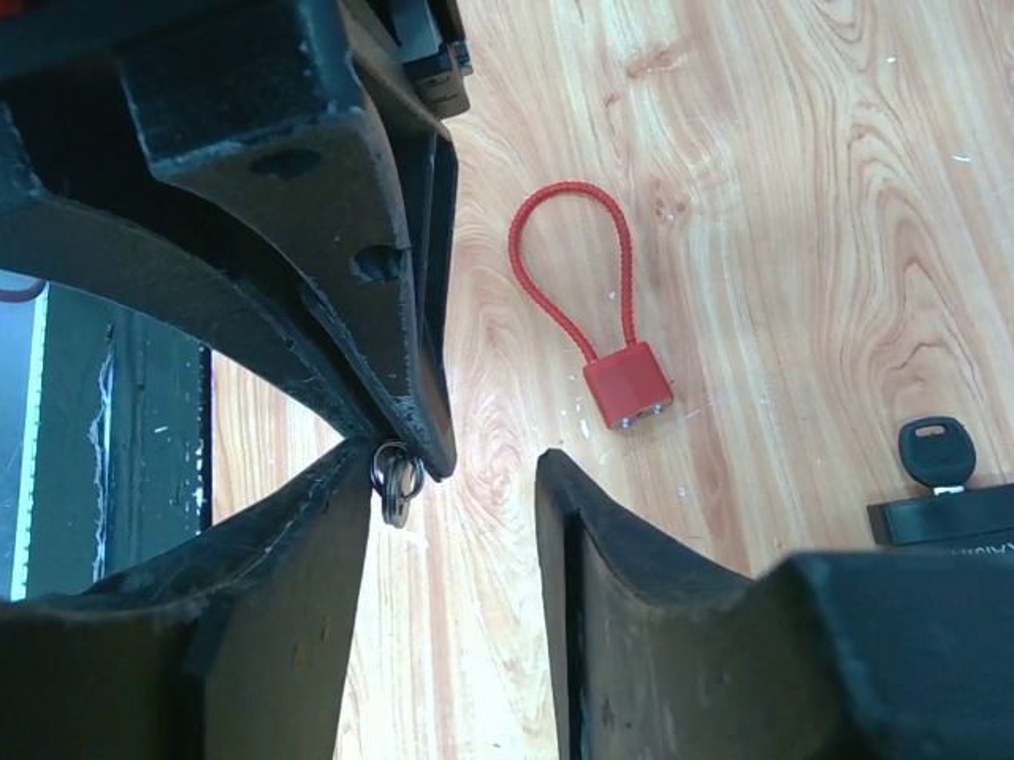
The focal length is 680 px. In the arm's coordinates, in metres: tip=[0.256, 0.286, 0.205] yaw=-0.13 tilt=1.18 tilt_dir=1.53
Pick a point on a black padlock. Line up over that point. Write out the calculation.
Black padlock: at (981, 521)
Where the gripper would land: (457, 462)
Offset right in the image: about 0.167 m
Offset up in the image: about -0.004 m
Image right, in the arm's axes = (cos(yaw), sin(yaw)) = (cos(-0.13), sin(-0.13)) = (0.992, -0.130)
Image up, in the arm's axes = (-sin(yaw), cos(yaw)) = (0.130, 0.992)
Move = offset right * image right + offset up * image up = 0.167 * (0.992, -0.130) + (-0.004) * (0.130, 0.992) = (0.165, -0.026) m
Goal = tip + move = (0.256, 0.286) + (0.165, -0.026) = (0.421, 0.260) m
Distance to move = sqrt(0.165^2 + (-0.026)^2) = 0.167 m
Lined up already (within 0.02 m)? 0.167 >= 0.02, so no
